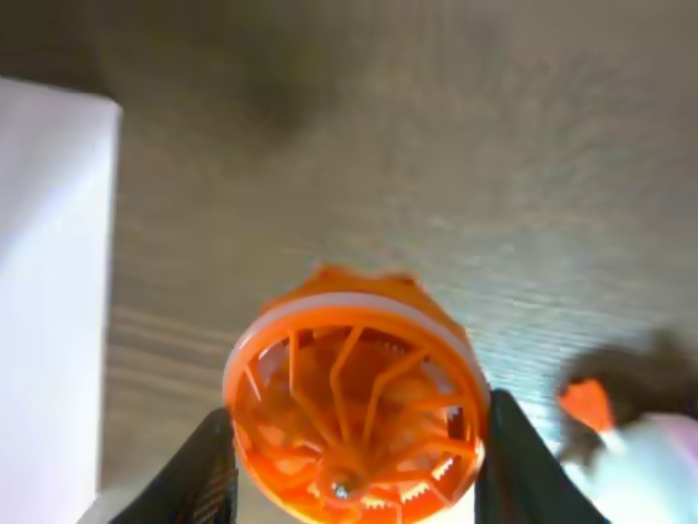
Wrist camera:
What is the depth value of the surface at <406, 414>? 0.084 meters
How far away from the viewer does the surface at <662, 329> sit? 0.193 meters
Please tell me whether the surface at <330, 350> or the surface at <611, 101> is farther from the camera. the surface at <611, 101>
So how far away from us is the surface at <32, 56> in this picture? 0.178 meters
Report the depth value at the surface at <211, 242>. 0.193 meters
